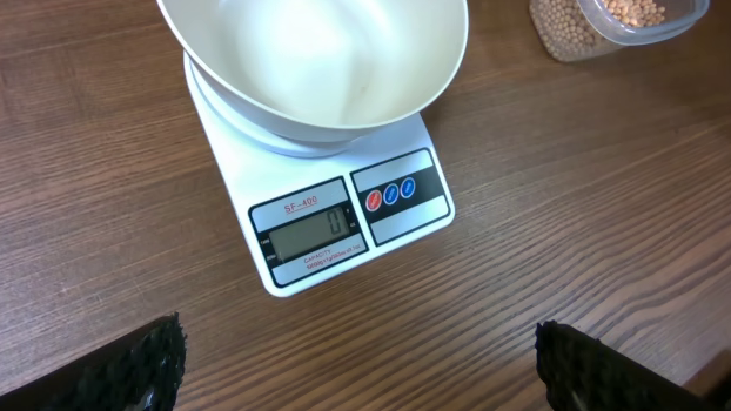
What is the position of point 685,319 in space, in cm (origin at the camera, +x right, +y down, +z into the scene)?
(31.6, 11.3, 36.8)

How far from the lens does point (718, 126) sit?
44.7 centimetres

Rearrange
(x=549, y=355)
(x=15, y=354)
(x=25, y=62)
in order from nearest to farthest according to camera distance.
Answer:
(x=549, y=355) < (x=15, y=354) < (x=25, y=62)

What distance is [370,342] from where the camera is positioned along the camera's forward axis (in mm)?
270

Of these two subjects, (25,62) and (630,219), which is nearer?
(25,62)

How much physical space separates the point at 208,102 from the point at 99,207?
93 mm

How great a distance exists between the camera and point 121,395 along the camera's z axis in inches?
2.85

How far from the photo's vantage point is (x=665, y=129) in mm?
415

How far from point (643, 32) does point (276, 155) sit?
1.065 feet

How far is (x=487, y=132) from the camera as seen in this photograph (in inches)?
13.34

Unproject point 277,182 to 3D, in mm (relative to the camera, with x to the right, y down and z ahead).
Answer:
(-57, -15, 249)

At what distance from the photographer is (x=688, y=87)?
0.443 m

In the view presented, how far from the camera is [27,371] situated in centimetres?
21.0

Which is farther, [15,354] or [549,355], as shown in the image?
[15,354]

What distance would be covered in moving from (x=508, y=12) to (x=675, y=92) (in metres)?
0.233

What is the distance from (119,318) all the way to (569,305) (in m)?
0.341

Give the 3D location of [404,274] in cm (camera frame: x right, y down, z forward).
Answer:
(3.0, 5.2, 28.8)

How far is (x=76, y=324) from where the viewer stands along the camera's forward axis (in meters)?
0.221

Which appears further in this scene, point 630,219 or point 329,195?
point 630,219

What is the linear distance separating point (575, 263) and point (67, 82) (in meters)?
0.414

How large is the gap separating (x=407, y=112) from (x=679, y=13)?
36.6cm

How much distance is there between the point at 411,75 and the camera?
0.248 m

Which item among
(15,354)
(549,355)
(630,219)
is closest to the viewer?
(549,355)
